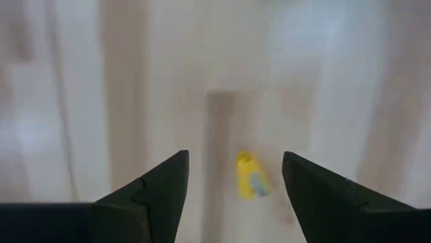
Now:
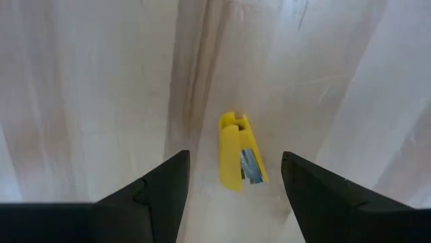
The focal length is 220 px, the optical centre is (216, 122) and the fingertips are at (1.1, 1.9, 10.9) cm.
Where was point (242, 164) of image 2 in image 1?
[250, 181]
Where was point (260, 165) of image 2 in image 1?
[266, 183]
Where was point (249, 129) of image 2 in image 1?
[253, 159]
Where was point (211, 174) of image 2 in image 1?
[233, 192]
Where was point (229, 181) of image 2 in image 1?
[244, 195]
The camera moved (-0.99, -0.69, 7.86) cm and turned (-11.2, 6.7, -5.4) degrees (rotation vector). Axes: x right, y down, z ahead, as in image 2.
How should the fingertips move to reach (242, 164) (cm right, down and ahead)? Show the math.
In image 1: (250, 181)
Lens distortion: small
Without the rotation = (250, 181) rotated by (11.2, -6.7, 5.4) degrees = (220, 138)
Shift in y = 138 - 164 = -26 px
Pixels from centre = 138 - 122 = 16 px
Depth = (focal length · move down - pixels from centre · move ahead) / shift = (220 · (-0.69) - 16 · 7.86) / (-26) = (-151.8 - 125.76) / (-26) = -277.56 / (-26) = 10.7 cm
Right of the camera = (x - centre x) · depth / focal length = (242 - 216) · 10.7 / 220 = 1.3 cm
Down from the camera = (y - centre y) · depth / focal length = (164 - 122) · 10.7 / 220 = 2.0 cm
Offset = (right, down, depth) - fingertips = (1.3, 2.0, 10.7) - (1.1, 1.9, 10.9) = (0.2, 0.1, -0.2) cm
Is that point where the fingertips would close? yes
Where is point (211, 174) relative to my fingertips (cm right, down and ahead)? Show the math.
In image 1: (233, 192)
Lens distortion: small
Without the rotation = (233, 192) rotated by (11.2, -6.7, 5.4) degrees = (203, 147)
Shift in y = 147 - 174 = -27 px
Pixels from centre = 147 - 122 = 25 px
Depth = (focal length · move down - pixels from centre · move ahead) / shift = (220 · (-0.69) - 25 · 7.86) / (-27) = (-151.8 - 196.5) / (-27) = -348.3 / (-27) = 12.9 cm
Right of the camera = (x - centre x) · depth / focal length = (211 - 216) · 12.9 / 220 = -0.3 cm
Down from the camera = (y - centre y) · depth / focal length = (174 - 122) · 12.9 / 220 = 3.0 cm
Offset = (right, down, depth) - fingertips = (-0.3, 3.0, 12.9) - (1.1, 1.9, 10.9) = (-1.4, 1.1, 2.0) cm
Is that point where the fingertips would close? no
